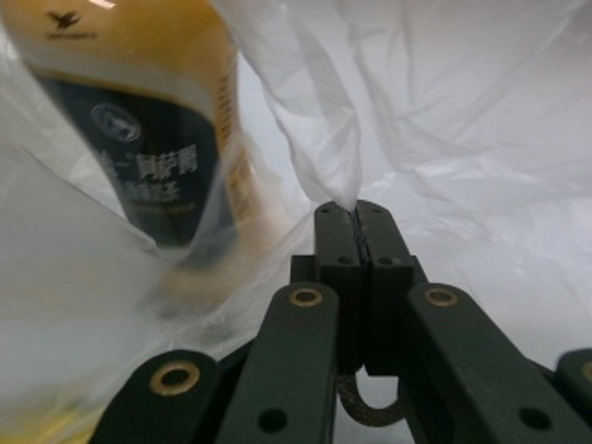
does the point at (443, 311) sit further than 3 centimeters away from the lens
=> Yes
The bottle at (158, 130) further away than the point at (291, 298)?
=> Yes
For this image, determine the depth of the point at (354, 248). Answer in cm. Leave out the unit.
=> 8.5
The point at (235, 380): less than 3 centimeters from camera?
=> No
Work out how far the point at (187, 73) is from the camera's viewpoint. Answer in cm. Leave out the unit.
=> 11.0
Report the depth value at the point at (137, 84). Answer in cm. Leave out the unit.
=> 10.6
Based on this photo, what's the distance between the point at (291, 298) and the bottle at (158, 130)? Answer in cm. Leave out the unit.
=> 7.3
distance camera the point at (104, 145)
Answer in cm. Leave out the unit.
=> 11.9
